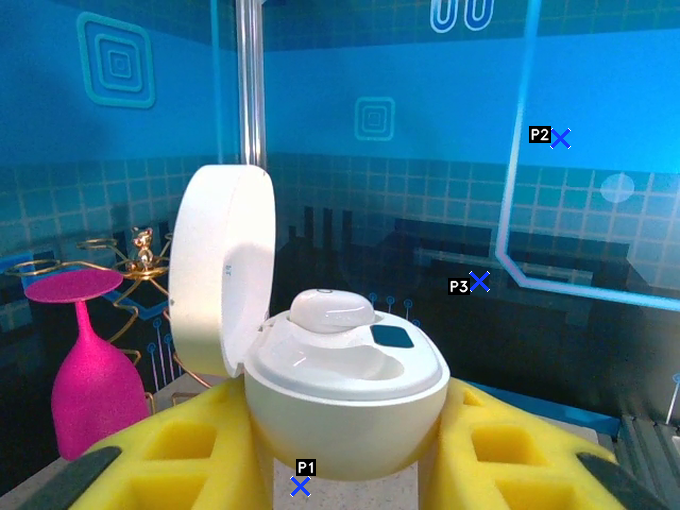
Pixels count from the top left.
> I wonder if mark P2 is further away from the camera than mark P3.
No.
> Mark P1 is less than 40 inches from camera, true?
Yes.
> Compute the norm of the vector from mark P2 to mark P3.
10 inches.
